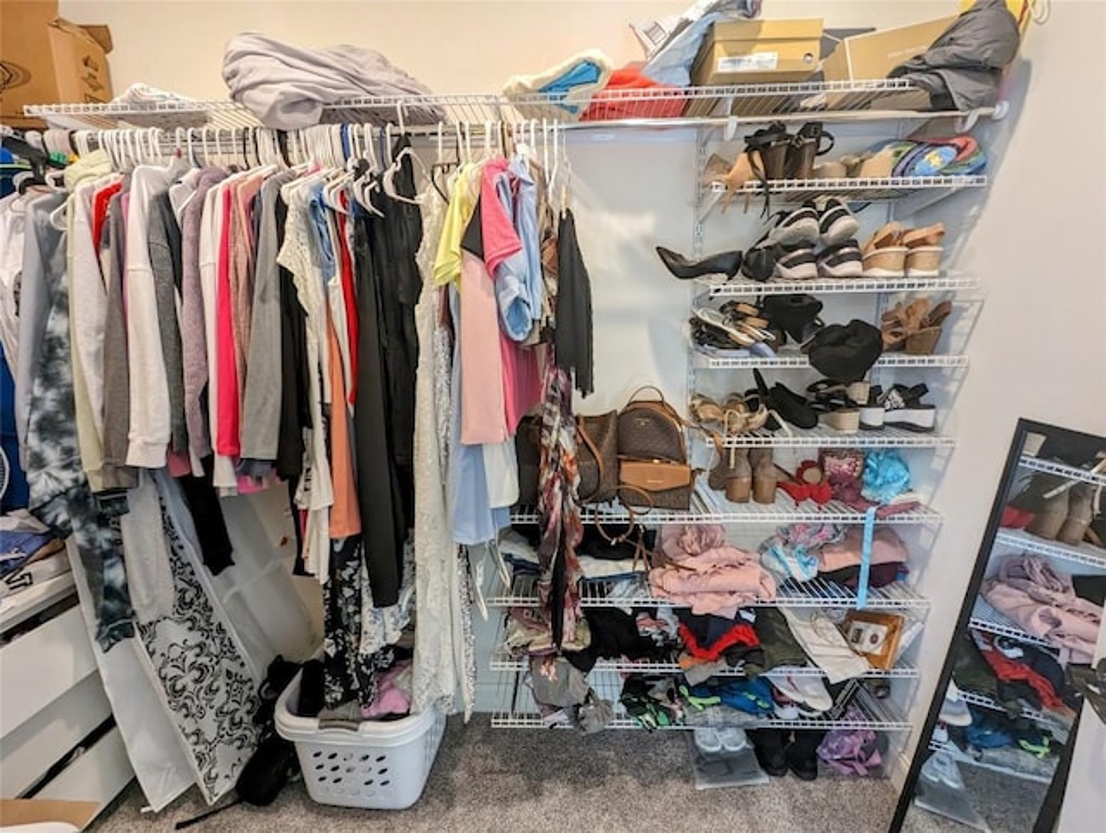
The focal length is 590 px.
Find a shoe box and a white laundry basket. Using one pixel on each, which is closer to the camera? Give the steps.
Shoe box: pixel (759, 52), depth ~ 128.3 cm
White laundry basket: pixel (363, 756), depth ~ 159.2 cm
Comparison: 128.3 < 159.2
Closer to the camera: shoe box
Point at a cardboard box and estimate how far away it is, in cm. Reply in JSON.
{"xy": [882, 50], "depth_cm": 139.0}
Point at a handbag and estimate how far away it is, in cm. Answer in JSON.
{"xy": [654, 455], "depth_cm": 160.7}
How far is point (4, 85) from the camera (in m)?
1.475
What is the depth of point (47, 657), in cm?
140.5
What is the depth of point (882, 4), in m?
1.592
